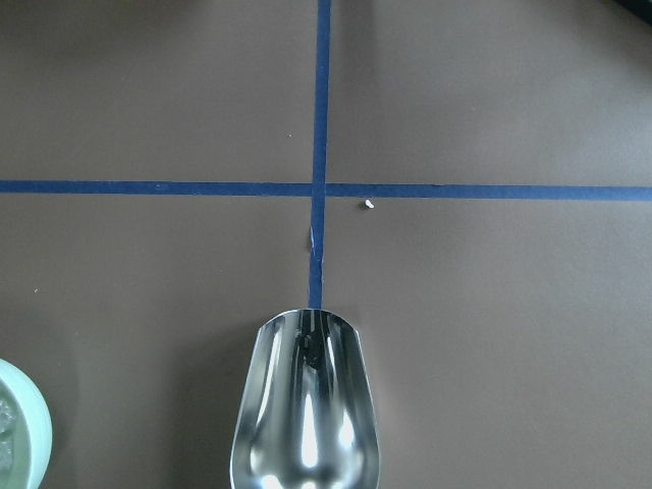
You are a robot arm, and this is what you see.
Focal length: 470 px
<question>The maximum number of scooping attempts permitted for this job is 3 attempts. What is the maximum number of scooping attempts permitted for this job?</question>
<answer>3 attempts</answer>
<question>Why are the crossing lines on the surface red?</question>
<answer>The crossing lines are blue, not red.</answer>
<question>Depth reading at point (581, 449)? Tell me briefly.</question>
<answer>Point (581, 449) has a depth from the camera of 0.337 meters.</answer>
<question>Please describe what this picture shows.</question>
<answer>The picture shows a shiny metal scoop over a grey surface marked with crossing blue lines, with part of a pale round container visible at the lower left.</answer>
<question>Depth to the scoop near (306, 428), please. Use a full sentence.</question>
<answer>The distance between the camera and the scoop near (306, 428) comes out to 0.320 meters.</answer>
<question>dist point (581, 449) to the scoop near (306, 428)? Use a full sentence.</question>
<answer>A straight line from point (581, 449) to the scoop near (306, 428) would be 0.199 meters long.</answer>
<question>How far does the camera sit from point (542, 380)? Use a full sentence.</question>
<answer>The distance between the camera and point (542, 380) comes out to 0.342 meters.</answer>
